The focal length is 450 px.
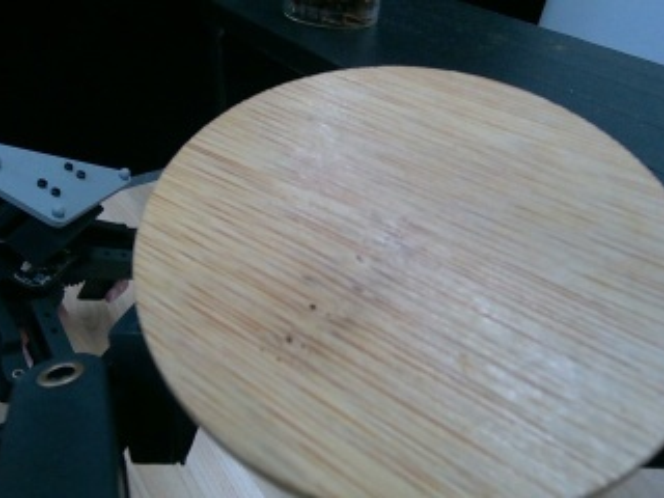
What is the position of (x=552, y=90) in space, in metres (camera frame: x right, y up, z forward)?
(0.112, 0.080, 0.225)

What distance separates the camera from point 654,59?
141.5 centimetres

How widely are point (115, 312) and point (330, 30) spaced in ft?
0.909

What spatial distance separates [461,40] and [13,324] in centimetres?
29.9

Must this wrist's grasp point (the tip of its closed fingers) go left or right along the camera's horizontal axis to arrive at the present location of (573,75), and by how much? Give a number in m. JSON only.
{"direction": "right", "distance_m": 0.124}

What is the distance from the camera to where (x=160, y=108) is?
1171 mm

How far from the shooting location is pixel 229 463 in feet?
0.940

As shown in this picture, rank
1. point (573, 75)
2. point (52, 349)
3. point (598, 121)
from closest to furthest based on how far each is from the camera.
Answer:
1. point (598, 121)
2. point (52, 349)
3. point (573, 75)

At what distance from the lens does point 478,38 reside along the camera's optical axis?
0.291 m

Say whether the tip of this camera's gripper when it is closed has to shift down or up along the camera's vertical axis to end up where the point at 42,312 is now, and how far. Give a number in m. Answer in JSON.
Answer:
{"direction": "down", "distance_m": 0.026}

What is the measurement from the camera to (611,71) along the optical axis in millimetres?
257

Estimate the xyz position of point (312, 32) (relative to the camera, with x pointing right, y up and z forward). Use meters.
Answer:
(-0.012, 0.133, 0.275)

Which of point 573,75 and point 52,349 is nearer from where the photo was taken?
point 52,349

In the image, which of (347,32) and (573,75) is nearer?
(573,75)

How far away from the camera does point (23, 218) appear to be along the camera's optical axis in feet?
0.736

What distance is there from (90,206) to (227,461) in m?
0.176

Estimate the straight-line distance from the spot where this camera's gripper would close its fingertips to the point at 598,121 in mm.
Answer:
152

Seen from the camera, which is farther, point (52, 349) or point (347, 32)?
point (347, 32)

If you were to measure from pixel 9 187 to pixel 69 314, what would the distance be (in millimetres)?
192

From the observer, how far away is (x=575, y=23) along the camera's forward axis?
155.1 centimetres

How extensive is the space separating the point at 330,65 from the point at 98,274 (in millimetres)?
186

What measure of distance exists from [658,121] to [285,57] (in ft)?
0.644

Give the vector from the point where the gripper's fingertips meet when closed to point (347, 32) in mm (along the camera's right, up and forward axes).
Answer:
(-1, 142, 169)

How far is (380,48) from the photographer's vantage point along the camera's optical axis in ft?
0.848

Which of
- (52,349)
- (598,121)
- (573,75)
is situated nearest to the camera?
(598,121)

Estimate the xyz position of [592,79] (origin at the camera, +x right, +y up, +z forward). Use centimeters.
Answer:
(14.3, 9.3, 24.4)

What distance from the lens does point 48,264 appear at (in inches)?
9.51
